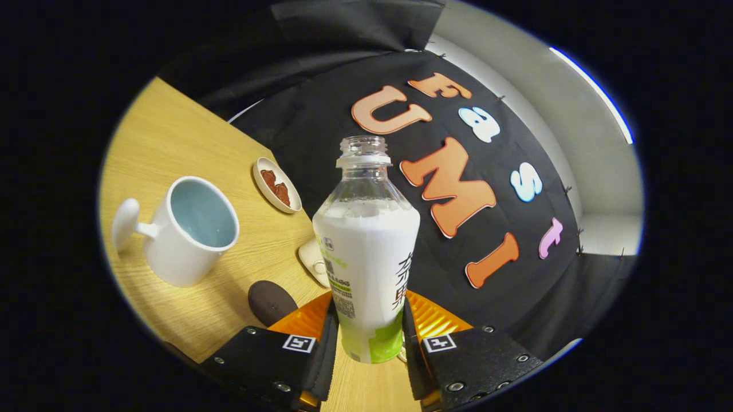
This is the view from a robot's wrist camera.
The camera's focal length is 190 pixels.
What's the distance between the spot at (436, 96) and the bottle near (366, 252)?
95.7 centimetres.

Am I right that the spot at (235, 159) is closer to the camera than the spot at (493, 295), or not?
Yep.

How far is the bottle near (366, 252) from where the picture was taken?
8.2 centimetres.

